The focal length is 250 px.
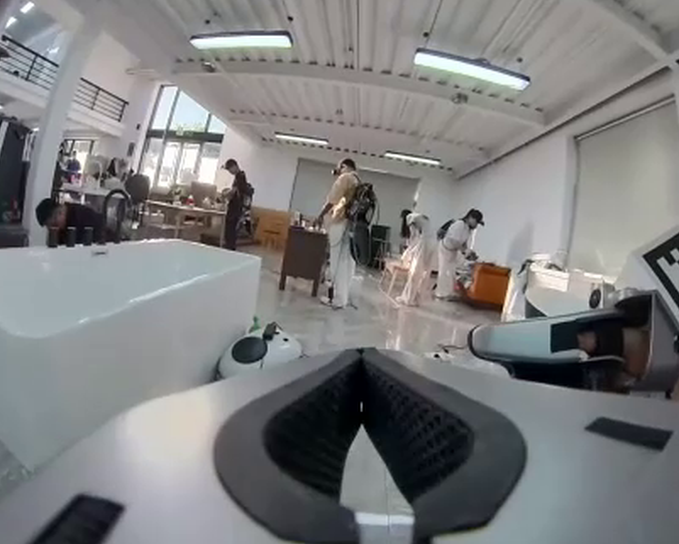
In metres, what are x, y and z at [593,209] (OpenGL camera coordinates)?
(2.951, 0.607, -2.134)

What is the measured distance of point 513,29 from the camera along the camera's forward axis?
1.360 meters

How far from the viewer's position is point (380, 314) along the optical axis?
9.107ft

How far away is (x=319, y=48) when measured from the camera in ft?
7.504

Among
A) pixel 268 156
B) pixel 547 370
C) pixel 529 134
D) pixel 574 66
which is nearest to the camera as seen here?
pixel 547 370

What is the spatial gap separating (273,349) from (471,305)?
130.28 inches

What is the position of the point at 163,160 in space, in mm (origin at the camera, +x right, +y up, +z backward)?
(-3674, 2157, -4401)

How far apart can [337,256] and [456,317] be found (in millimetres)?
1653

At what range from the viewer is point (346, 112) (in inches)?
155.27

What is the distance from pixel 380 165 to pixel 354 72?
2.343 m

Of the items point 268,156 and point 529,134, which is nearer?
point 529,134

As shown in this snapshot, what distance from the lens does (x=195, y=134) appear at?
4.287m

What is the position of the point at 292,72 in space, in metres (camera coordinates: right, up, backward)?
(-0.654, 2.531, -2.657)

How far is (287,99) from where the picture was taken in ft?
12.198

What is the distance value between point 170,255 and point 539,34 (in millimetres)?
3514

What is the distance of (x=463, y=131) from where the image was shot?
3770mm

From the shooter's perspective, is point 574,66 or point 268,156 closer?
point 574,66

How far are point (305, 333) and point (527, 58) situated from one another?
11.168 feet

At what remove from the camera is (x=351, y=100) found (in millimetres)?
3497

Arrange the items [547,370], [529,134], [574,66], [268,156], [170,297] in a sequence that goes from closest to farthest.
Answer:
[547,370] → [170,297] → [574,66] → [529,134] → [268,156]

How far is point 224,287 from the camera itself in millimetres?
1198

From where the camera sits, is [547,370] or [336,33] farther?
[336,33]

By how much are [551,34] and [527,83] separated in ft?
1.739
